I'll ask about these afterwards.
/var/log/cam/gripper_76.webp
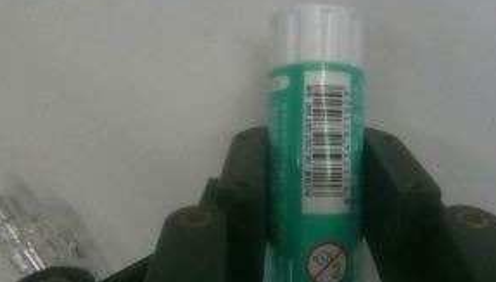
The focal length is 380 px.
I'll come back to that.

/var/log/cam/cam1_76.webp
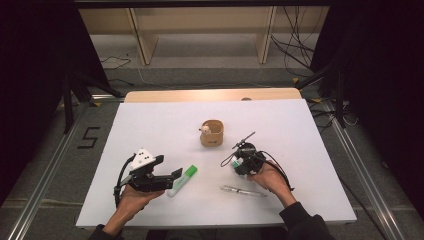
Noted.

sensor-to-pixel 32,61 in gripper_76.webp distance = 125 mm
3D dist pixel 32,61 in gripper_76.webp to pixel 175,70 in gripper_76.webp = 47 mm
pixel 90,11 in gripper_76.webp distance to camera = 124 mm
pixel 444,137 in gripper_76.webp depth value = 110 mm
